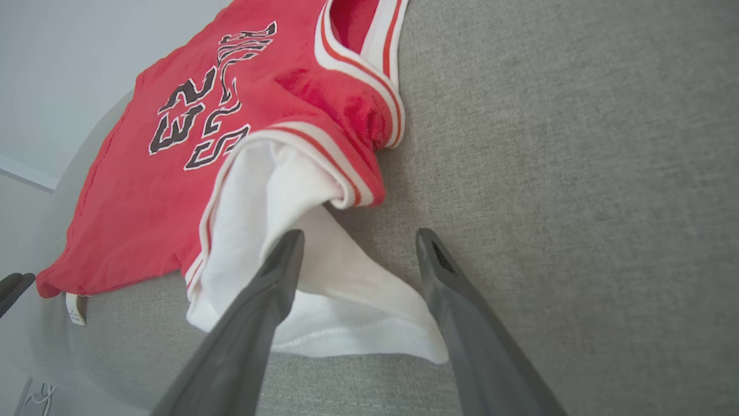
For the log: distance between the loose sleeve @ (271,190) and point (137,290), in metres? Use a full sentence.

The distance from the loose sleeve @ (271,190) to point (137,290) is 0.174 metres.

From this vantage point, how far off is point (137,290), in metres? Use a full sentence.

Point (137,290) is at a depth of 0.205 metres.

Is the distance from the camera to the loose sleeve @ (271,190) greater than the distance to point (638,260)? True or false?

True.

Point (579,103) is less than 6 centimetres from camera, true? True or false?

False.

